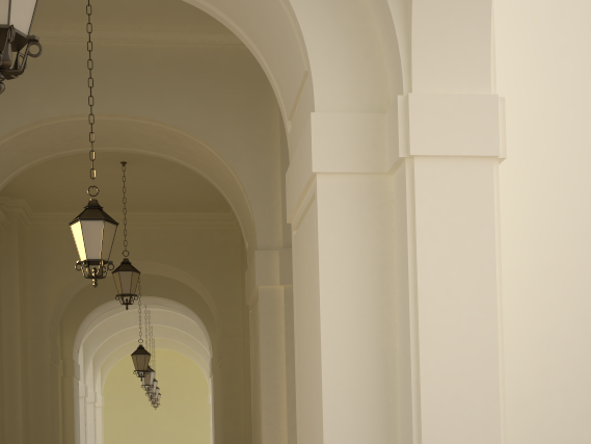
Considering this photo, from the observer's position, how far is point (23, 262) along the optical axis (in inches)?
738

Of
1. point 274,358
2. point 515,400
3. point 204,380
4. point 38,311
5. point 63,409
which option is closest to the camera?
point 515,400

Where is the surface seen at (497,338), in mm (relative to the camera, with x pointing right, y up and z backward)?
(1364, -775, -6175)

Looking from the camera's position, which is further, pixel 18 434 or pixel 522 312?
pixel 18 434

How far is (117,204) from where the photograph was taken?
61.8ft

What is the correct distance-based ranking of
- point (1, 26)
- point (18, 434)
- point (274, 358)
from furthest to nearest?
point (18, 434) → point (274, 358) → point (1, 26)

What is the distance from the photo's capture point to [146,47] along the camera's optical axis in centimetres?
1154

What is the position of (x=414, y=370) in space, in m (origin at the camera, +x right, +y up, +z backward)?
(0.81, -0.98, -6.08)

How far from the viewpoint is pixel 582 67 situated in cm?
874

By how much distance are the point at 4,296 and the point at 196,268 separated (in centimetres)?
401

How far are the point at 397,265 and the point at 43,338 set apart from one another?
45.2 feet

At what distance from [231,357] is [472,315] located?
1347cm

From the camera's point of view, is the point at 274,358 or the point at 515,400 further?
the point at 274,358

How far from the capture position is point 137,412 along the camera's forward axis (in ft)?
146

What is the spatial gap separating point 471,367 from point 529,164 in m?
2.90

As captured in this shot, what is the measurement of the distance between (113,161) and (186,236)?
3.84m

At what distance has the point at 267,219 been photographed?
36.9 ft

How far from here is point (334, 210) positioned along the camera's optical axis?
21.8ft

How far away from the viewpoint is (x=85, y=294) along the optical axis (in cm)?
2360

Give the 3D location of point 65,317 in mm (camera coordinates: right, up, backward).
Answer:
(-5911, -2401, -23379)

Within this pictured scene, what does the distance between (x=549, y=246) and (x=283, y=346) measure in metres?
3.74

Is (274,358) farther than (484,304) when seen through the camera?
Yes

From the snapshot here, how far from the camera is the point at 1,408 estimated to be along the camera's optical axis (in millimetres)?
17150
